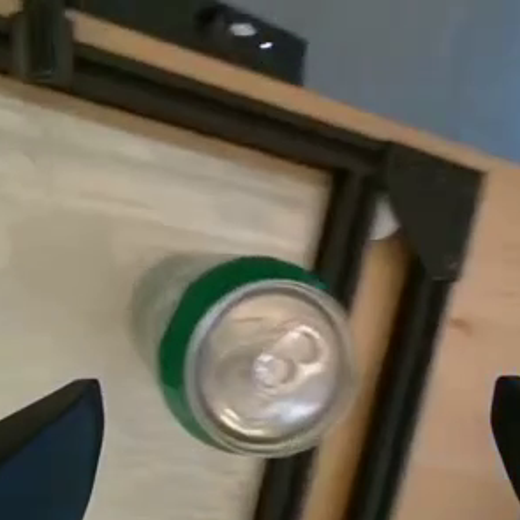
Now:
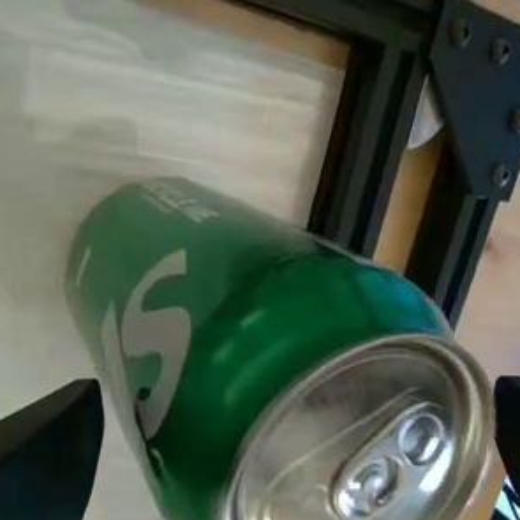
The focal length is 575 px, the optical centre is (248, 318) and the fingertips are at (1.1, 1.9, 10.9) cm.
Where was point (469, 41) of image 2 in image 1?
[412, 170]
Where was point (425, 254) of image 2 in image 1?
[401, 331]
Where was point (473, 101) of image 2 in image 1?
[420, 208]
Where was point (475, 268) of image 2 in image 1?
[442, 337]
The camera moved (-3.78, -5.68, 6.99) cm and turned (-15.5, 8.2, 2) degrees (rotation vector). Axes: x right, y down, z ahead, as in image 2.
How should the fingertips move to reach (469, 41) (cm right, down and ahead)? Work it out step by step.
Same point in image 1: (412, 170)
Lens distortion: small
Without the rotation = (412, 170) rotated by (15.5, -8.2, -2) degrees = (331, -10)
Parallax in x = 331 − 469 = -138 px
Pixels from centre = 331 − 248 = 83 px
Depth = (focal length × move right − pixels from centre × move ahead) / parallax = (575 × (-3.78) − 83 × 6.99) / (-138) = (-2173.5 − 580.17) / (-138) = -2753.67 / (-138) = 20.0 cm
Right of the camera = (x − centre x) × depth / focal length = (469 − 248) × 20.0 / 575 = 7.7 cm
Down from the camera = (y − centre y) × depth / focal length = (41 − 318) × 20.0 / 575 = -9.6 cm
From the fingertips = (right, down, depth) − fingertips = (7.7, -9.6, 20.0) − (1.1, 1.9, 10.9) = (6.6, -11.5, 9.1) cm
Between the fingers? no
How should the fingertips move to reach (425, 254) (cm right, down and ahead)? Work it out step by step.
Same point in image 1: (401, 331)
Lens distortion: small
Without the rotation = (401, 331) rotated by (15.5, -8.2, -2) degrees = (316, 170)
Parallax in x = 316 − 425 = -109 px
Pixels from centre = 316 − 248 = 68 px
Depth = (focal length × move right − pixels from centre × move ahead) / parallax = (575 × (-3.78) − 68 × 6.99) / (-109) = (-2173.5 − 475.32) / (-109) = -2648.82 / (-109) = 24.3 cm
Right of the camera = (x − centre x) × depth / focal length = (425 − 248) × 24.3 / 575 = 7.5 cm
Down from the camera = (y − centre y) × depth / focal length = (254 − 318) × 24.3 / 575 = -2.7 cm
From the fingertips = (right, down, depth) − fingertips = (7.5, -2.7, 24.3) − (1.1, 1.9, 10.9) = (6.4, -4.6, 13.4) cm
Between the fingers? no
